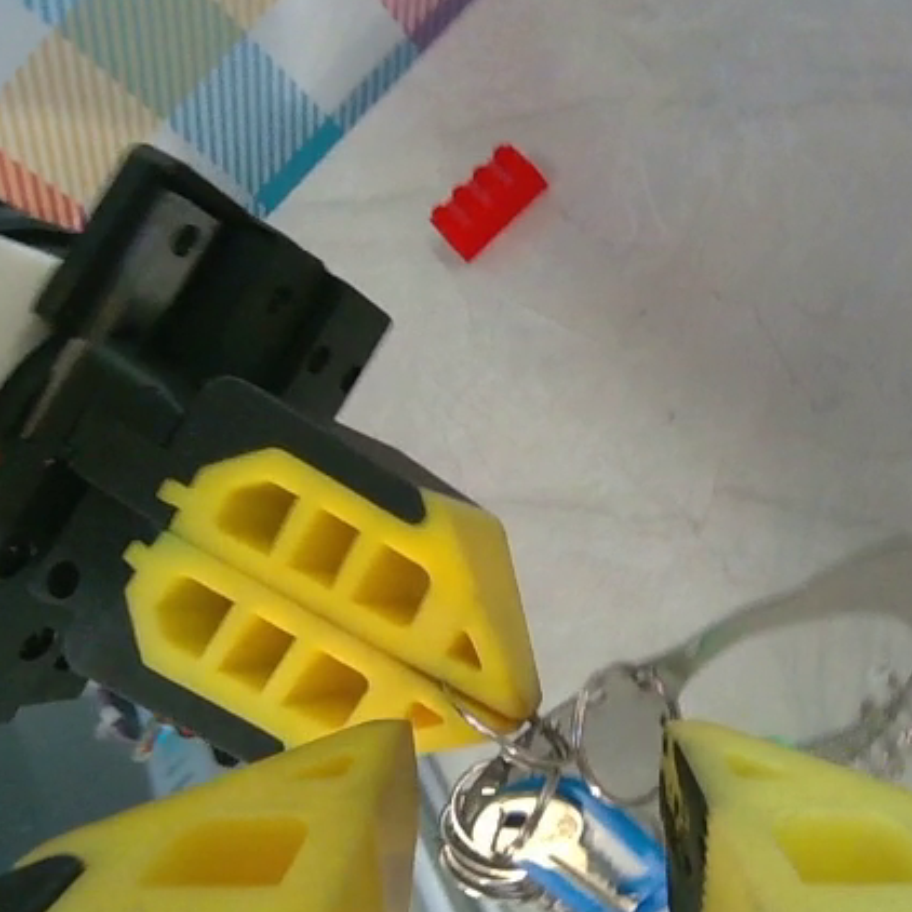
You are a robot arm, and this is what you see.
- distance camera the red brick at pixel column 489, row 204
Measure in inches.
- About 18.6 in from the camera.
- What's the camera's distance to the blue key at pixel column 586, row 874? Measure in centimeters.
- Around 14.3 cm.
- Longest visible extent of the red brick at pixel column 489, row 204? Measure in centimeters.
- close to 6.3 cm
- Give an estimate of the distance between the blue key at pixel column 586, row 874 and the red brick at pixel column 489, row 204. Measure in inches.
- My estimate is 15.4 in.
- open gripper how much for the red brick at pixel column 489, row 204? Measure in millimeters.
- Best guess: 34 mm.
